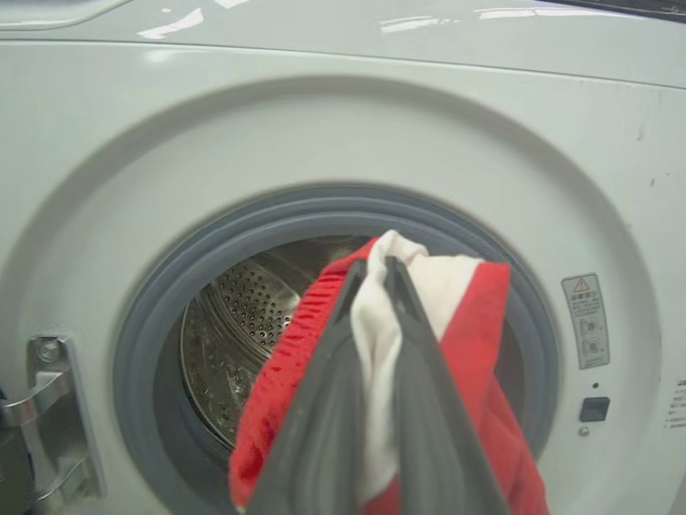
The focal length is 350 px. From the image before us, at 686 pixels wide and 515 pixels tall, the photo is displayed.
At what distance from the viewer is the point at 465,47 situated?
0.192 meters

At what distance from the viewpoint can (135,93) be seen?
20.6 cm

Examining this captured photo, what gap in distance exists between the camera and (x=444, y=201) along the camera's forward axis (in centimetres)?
23.1

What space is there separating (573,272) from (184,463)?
353 mm

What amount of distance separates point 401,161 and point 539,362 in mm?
189

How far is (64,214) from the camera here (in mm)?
234

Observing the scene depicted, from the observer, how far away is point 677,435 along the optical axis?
0.260 meters

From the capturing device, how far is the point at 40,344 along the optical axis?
0.264 m

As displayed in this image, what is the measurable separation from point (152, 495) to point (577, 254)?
389 millimetres

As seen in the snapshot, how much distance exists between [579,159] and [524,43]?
78mm

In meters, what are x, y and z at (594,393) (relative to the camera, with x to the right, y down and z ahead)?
(0.211, 0.115, 0.273)

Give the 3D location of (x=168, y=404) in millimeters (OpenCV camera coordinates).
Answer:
(-145, 123, 313)

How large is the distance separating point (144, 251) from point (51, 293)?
2.88 inches

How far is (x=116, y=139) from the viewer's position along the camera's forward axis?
0.213m

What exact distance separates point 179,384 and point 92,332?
4.20 inches

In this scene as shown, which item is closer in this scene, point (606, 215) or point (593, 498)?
point (606, 215)

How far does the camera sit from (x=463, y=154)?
0.220 m

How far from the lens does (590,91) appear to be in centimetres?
19.3

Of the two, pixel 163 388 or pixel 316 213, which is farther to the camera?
pixel 163 388

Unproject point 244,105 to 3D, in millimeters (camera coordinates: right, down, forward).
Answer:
(-58, -91, 215)

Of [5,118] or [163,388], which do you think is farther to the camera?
[163,388]
